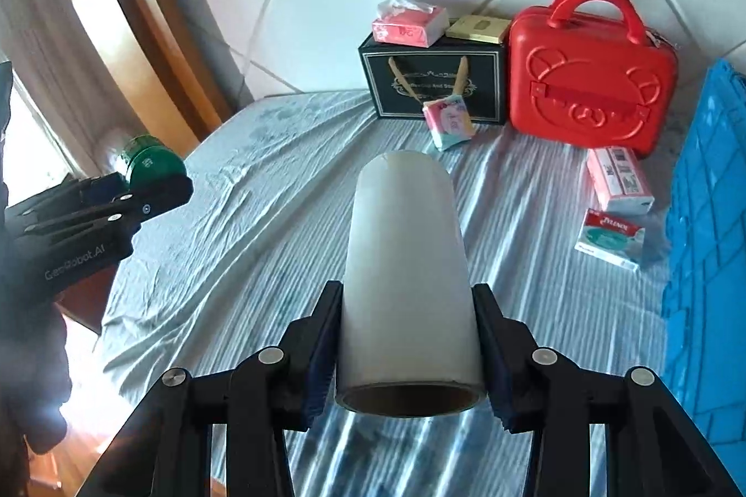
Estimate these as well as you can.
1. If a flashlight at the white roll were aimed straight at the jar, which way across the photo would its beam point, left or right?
left
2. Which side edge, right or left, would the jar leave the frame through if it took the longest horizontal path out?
right
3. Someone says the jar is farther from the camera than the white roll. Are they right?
yes
